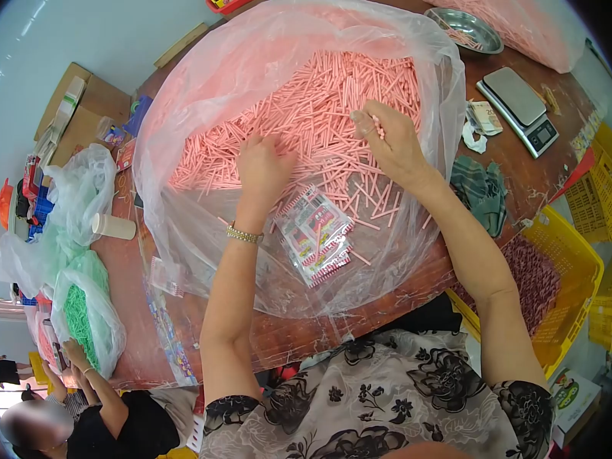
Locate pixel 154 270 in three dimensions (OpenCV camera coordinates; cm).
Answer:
(-36.1, 9.9, 47.0)

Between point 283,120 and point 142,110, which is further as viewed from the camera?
point 142,110

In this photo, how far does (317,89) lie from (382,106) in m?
0.206

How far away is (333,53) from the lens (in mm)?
347

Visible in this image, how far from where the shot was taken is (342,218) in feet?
1.194

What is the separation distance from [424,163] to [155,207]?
0.425m

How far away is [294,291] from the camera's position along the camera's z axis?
1.265ft

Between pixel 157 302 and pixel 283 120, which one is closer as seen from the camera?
pixel 283 120

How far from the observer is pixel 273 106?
1.333 ft

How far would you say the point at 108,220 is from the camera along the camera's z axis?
0.456m

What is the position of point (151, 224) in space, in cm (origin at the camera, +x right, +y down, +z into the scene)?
(-27.8, -1.0, 35.8)

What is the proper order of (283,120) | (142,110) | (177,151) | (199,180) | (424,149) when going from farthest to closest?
(142,110) > (199,180) > (283,120) > (177,151) > (424,149)

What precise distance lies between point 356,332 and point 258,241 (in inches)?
8.35

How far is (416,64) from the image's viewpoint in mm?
278

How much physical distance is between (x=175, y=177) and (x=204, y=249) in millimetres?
202

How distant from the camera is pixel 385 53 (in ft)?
0.924

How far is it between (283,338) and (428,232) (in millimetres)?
301

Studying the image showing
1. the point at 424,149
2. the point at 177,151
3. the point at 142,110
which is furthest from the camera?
the point at 142,110

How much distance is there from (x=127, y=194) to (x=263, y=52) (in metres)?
0.630

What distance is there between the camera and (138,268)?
0.523 metres

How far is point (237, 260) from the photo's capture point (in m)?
0.317

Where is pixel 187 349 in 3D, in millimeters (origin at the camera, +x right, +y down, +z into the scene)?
(-267, 278, 435)
